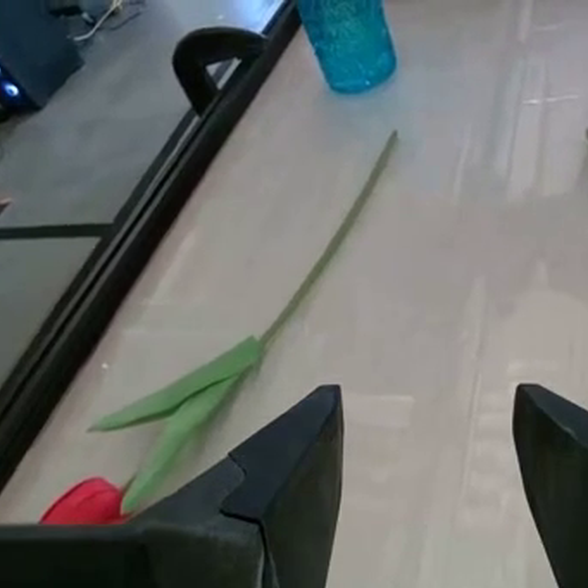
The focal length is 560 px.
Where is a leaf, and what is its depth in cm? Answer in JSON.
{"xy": [242, 356], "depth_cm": 30.8}
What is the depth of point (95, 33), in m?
3.46
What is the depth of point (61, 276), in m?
2.01
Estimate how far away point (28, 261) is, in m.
2.14
